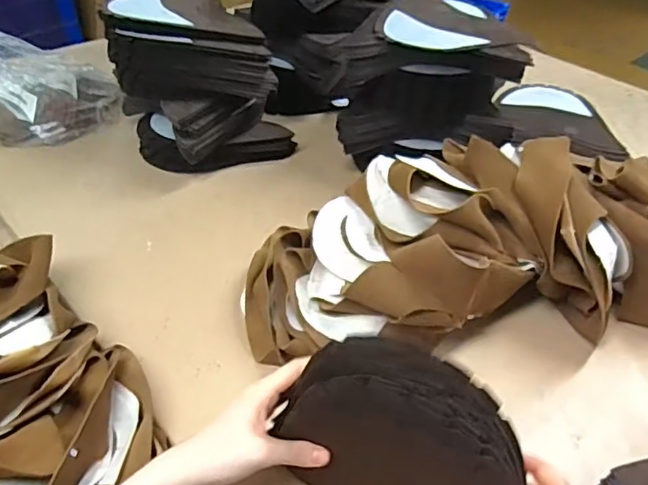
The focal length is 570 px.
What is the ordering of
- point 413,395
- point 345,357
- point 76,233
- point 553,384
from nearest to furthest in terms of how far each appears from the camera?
1. point 413,395
2. point 345,357
3. point 553,384
4. point 76,233

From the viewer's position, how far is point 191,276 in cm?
73.5

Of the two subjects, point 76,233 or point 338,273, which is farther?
point 76,233

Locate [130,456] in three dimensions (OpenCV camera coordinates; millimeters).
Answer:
(-178, 196, 516)

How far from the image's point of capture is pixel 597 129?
3.324 ft

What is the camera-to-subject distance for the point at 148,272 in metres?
0.730

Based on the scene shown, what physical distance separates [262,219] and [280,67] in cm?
32.4

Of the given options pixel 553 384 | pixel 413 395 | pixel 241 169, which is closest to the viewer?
pixel 413 395

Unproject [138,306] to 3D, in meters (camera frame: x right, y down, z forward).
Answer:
(-0.225, 0.078, 0.684)

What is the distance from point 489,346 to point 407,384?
327 mm

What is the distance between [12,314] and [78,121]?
18.71 inches

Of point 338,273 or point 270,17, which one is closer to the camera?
point 338,273

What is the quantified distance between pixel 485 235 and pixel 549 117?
0.520 metres

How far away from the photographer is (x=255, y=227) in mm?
809

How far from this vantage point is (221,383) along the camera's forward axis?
60.6 centimetres

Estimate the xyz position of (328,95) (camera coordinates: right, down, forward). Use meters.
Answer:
(0.006, -0.258, 1.011)

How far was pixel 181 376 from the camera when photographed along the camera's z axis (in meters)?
0.605

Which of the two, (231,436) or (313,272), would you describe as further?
(313,272)

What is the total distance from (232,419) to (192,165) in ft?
1.629

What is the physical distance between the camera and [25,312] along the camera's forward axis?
0.573 meters

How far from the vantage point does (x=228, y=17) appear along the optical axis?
83.5 cm

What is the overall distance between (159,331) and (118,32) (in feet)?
1.372

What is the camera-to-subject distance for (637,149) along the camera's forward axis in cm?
101.3
